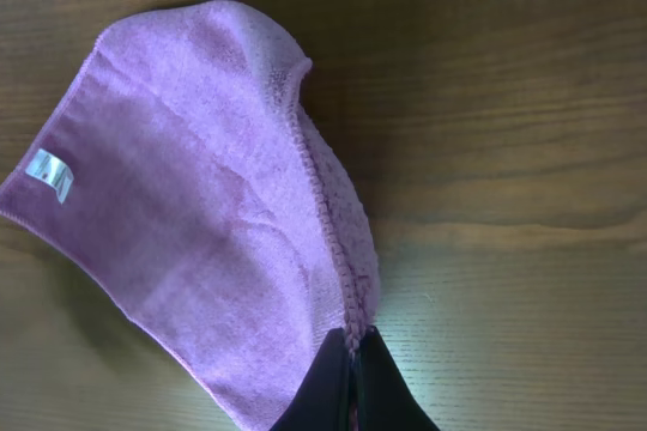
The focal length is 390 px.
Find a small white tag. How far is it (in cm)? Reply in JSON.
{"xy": [49, 169], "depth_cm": 28.6}
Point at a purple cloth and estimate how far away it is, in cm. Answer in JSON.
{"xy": [209, 220], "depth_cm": 27.0}
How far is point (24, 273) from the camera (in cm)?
31.1
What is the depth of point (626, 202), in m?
0.224
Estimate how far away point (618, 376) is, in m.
0.241
